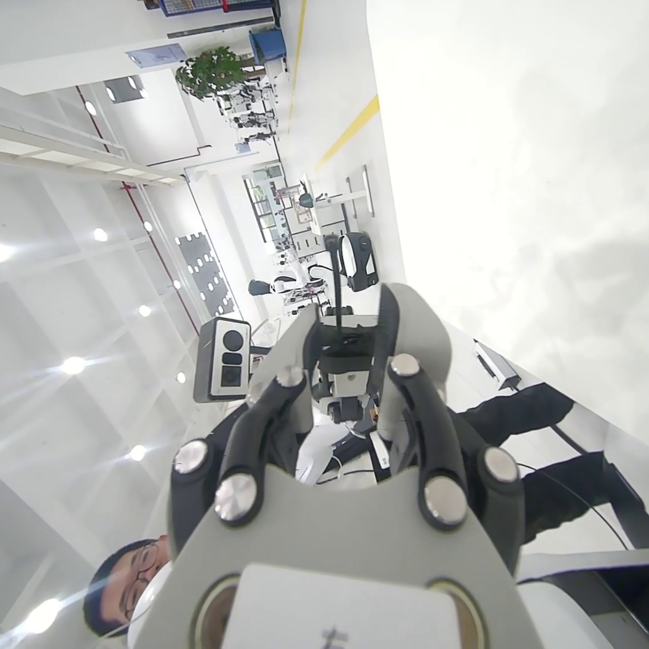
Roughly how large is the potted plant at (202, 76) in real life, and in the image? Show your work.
Real span ≈ 105.4 cm
Endpoints: (180, 86), (241, 59)
Span in pixels = √((241 − 180)² + (86 − 59)²) = 67 px
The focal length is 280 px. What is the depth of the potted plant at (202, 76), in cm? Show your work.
Distance from the camera = focal length × real span ÷ span in pixels = 280 × 105.4 ÷ 67 = 440.5 cm
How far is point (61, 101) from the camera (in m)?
4.752
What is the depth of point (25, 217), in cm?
375.9
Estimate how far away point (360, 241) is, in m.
2.919
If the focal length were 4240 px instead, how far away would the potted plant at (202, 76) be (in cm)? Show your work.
Distance from the camera = focal length × real span ÷ span in pixels = 4240 × 105.4 ÷ 67 = 6670.1 cm
